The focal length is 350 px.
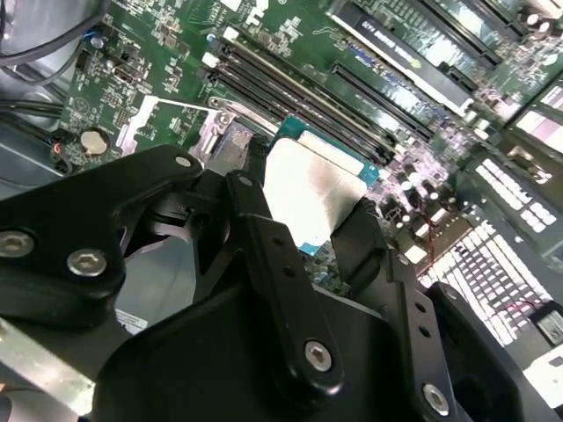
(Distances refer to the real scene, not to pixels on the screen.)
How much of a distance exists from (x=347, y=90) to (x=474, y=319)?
18.7 cm

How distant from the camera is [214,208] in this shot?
0.344ft

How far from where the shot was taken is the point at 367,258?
0.422 ft

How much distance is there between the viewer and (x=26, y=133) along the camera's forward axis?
29.1cm

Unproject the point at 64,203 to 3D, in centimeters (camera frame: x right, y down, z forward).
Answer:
(-4.4, -0.1, 7.0)

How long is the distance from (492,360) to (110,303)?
0.298 ft

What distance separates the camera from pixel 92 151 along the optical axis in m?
0.276

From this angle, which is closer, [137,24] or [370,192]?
[137,24]

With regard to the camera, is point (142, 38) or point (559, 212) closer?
point (559, 212)

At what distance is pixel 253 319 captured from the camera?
71mm

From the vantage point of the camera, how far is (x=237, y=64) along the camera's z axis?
23.9cm

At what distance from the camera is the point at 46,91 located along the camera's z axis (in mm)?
274

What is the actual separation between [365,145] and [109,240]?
0.229m

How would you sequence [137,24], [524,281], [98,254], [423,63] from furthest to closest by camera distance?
[137,24], [524,281], [423,63], [98,254]

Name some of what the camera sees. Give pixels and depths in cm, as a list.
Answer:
- cpu [310, 185]: 14.4 cm

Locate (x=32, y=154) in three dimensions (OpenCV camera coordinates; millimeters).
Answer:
(-203, -45, 283)

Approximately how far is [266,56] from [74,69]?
0.147 meters

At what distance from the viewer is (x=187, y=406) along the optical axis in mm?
52
